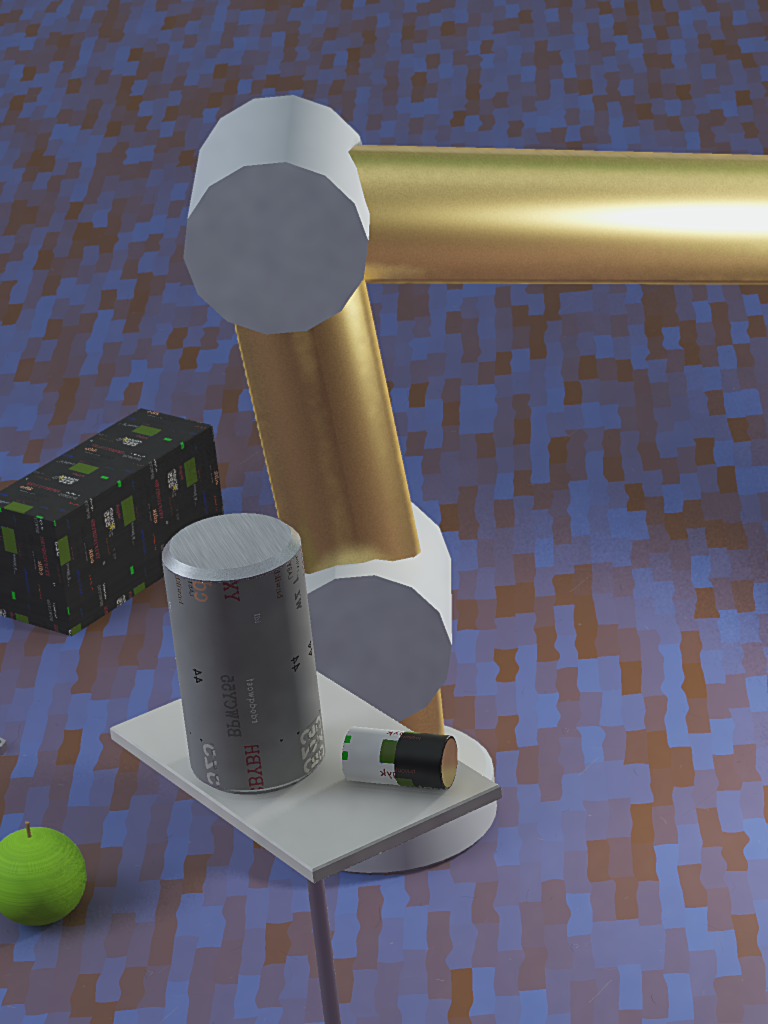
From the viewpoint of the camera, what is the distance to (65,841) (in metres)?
2.013

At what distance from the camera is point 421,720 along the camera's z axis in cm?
203.2

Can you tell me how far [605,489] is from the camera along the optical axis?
8.165 feet

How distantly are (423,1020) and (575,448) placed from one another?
2.472 ft

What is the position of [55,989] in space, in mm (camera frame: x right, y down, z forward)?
(-193, 281, 1960)

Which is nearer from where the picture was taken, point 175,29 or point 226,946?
point 226,946

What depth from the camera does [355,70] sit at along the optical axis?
341.9 cm

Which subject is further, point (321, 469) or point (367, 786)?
point (321, 469)

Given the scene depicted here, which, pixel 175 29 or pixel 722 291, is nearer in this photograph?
pixel 722 291

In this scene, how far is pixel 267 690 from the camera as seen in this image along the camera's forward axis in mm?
1570

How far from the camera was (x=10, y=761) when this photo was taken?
2.207 m

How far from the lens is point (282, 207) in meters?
1.855

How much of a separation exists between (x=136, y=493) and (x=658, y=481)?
1.305 feet

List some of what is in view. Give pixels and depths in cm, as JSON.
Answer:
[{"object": "battery", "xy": [400, 758], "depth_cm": 157.6}, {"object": "can", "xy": [244, 652], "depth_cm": 155.9}]

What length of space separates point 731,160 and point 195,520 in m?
0.581

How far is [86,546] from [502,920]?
1.683ft

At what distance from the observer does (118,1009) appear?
193.5 cm

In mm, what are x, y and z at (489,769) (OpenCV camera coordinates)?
(66, 160, 2074)
